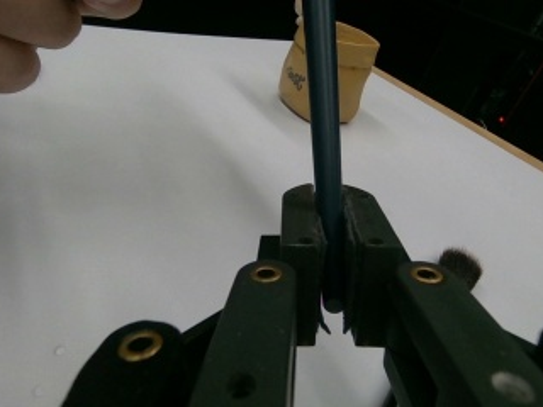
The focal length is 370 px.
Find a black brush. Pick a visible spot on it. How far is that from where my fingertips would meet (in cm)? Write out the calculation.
Where the fingertips would meet: at (322, 225), depth ≈ 11.2 cm
Black brush: at (457, 260), depth ≈ 20.4 cm
Ahead = object depth - fingertip depth = 20.4 - 11.2 = 9.2 cm
Right of the fingertips ≈ 8.2 cm
Down from the fingertips ≈ 2.5 cm
Distance = sqrt(ahead^2 + right^2 + down^2) = sqrt(9.2^2 + 8.2^2 + 2.5^2) = 12.6 cm
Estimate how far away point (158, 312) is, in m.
0.155
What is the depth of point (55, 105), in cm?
26.3
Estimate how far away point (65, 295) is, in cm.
15.1
